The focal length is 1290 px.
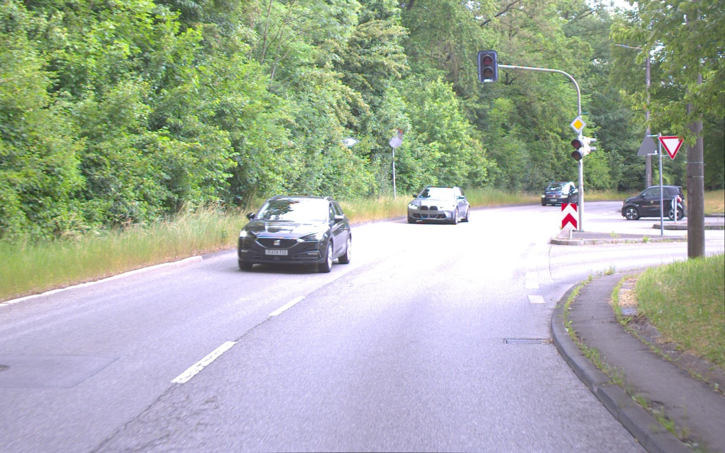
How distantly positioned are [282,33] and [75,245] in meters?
26.5

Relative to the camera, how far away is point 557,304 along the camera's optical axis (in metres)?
19.2

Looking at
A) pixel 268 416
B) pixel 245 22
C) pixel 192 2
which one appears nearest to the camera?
pixel 268 416

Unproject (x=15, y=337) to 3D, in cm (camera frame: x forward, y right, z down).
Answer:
(1378, -367, 122)

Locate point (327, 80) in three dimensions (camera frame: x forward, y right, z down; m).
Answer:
(46.67, -1.18, -5.05)

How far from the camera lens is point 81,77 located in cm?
2467

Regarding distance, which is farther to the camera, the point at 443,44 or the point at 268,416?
the point at 443,44

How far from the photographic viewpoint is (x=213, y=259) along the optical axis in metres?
27.2

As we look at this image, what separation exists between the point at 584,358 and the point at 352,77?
36466mm

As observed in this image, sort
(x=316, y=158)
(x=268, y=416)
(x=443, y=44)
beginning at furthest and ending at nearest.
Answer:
(x=443, y=44) > (x=316, y=158) > (x=268, y=416)

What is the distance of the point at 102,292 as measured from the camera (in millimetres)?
19517

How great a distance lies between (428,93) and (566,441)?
57.9 m

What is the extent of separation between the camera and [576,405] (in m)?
9.85

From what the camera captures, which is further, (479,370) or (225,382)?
(479,370)

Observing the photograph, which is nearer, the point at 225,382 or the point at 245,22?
the point at 225,382

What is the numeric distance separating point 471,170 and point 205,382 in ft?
185

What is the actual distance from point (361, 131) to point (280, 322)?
3512 centimetres

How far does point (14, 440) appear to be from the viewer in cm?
820

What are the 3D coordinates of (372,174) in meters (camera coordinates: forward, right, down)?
(49.30, 0.47, -1.81)

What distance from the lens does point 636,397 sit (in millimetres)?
9469

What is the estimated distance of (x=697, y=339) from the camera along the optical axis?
12268 millimetres

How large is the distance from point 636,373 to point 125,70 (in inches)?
653

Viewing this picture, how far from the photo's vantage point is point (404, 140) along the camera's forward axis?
54895mm
